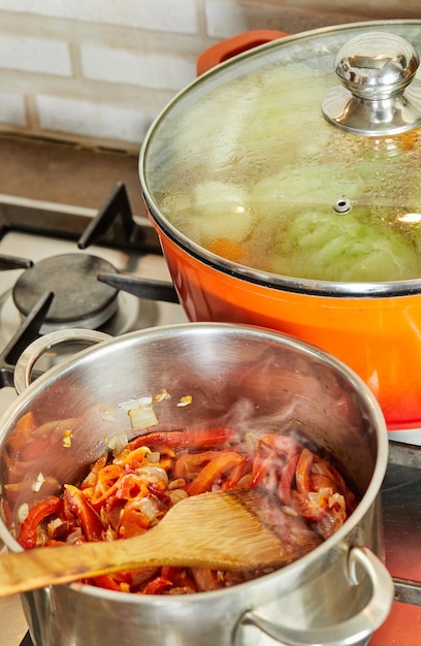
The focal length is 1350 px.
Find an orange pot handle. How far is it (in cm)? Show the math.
Location: (235, 47)
Edges: (196, 63), (285, 31)
Size in the image = sqrt((285 - 196)^2 + (63 - 31)^2) = 95 px
Real size: about 6.7 cm
Distance from the camera = focal length * real size / size in the image = 1350 * 6.7 / 95 = 95.2 cm
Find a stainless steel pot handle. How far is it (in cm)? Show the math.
Location: (46, 346)
Edges: (13, 373), (96, 330)
Size in the image = sqrt((96 - 13)^2 + (373 - 330)^2) = 93 px
Real size: about 5.8 cm
Distance from the camera = focal length * real size / size in the image = 1350 * 5.8 / 93 = 84.2 cm
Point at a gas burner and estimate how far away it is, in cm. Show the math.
Location: (68, 291)
Edges: (13, 287), (117, 295)
Size in the image = sqrt((117 - 13)^2 + (295 - 287)^2) = 104 px
Real size: about 7.7 cm
Distance from the camera = focal length * real size / size in the image = 1350 * 7.7 / 104 = 100.0 cm
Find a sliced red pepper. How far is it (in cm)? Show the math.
Location: (186, 439)
Edges: (129, 444), (234, 435)
Size in the image = sqrt((234 - 129)^2 + (444 - 435)^2) = 105 px
Real size: about 6.6 cm
Distance from the camera = focal length * real size / size in the image = 1350 * 6.6 / 105 = 84.9 cm
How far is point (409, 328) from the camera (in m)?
0.78
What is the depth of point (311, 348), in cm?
77.3
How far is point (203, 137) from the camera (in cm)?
86.0
